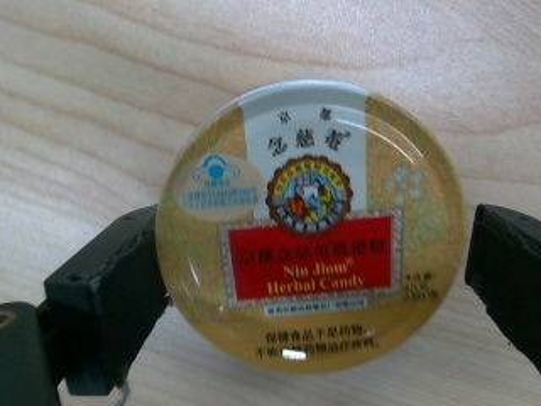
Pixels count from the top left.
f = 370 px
1. Length of the straight line joining the surface at (x=65, y=119) and the surface at (x=213, y=205)?
4.9 centimeters
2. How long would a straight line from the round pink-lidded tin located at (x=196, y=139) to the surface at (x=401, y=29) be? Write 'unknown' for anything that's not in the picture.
unknown
3. Can you see a round gold candy tin? Write 1 for yes and 0 for no.
1
4. Estimate the real-world distance between the surface at (x=381, y=73) and the surface at (x=51, y=58).
8.1 centimeters
